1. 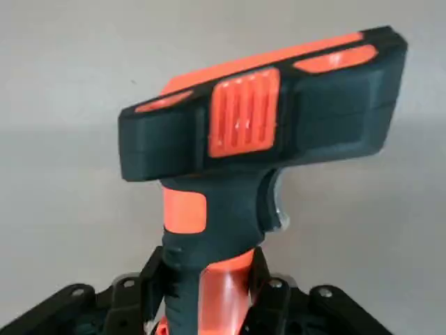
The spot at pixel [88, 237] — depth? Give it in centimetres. 21.4 centimetres
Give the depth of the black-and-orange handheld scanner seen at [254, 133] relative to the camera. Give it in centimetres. 8.4 centimetres
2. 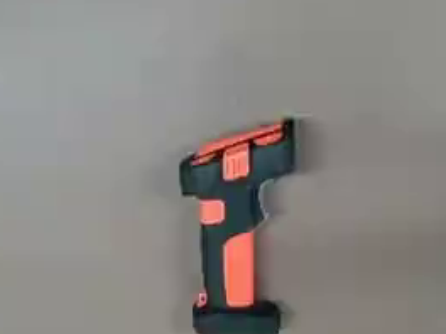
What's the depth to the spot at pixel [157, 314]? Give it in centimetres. 60.8 centimetres
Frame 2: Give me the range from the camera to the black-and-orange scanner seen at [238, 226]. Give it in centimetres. 55.0 centimetres
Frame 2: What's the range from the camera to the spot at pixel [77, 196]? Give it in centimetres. 60.2 centimetres
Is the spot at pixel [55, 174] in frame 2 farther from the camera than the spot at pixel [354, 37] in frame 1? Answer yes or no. yes
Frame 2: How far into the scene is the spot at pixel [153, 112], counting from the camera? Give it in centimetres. 59.0 centimetres
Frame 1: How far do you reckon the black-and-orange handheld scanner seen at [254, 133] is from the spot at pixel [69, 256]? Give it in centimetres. 20.8 centimetres
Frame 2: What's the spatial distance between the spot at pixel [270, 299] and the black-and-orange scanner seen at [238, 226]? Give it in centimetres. 9.2 centimetres
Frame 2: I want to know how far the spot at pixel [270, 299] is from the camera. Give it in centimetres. 59.8 centimetres
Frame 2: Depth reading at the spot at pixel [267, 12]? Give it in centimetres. 57.6 centimetres
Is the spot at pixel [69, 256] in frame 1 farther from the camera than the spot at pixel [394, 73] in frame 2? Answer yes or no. no
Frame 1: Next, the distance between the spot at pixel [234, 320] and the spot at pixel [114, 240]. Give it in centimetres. 12.7 centimetres
